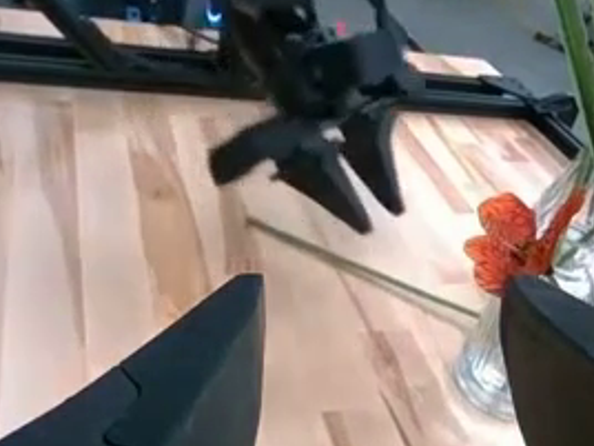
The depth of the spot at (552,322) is 3.4 inches.
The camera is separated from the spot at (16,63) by 27.4 inches.
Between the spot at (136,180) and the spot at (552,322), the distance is 21.1 inches.
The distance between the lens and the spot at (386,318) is 20.4 inches.
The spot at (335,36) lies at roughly 19.3 inches from the camera.
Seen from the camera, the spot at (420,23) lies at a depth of 150.5 inches.
